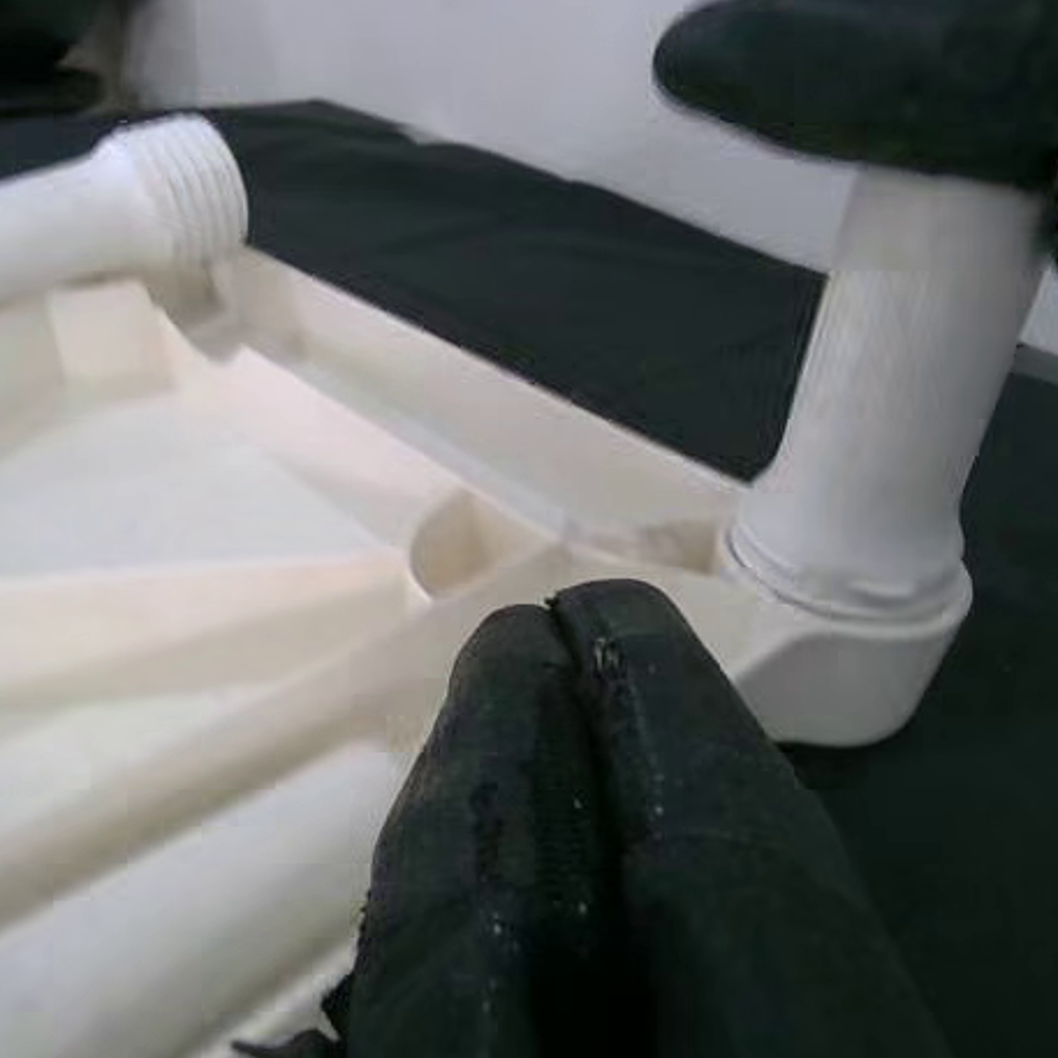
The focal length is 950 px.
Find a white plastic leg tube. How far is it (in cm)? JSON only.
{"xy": [850, 524], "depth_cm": 19.7}
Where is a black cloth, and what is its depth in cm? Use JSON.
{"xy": [1040, 832], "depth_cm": 20.3}
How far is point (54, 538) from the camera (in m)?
0.254
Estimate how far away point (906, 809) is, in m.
0.205
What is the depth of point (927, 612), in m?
0.200
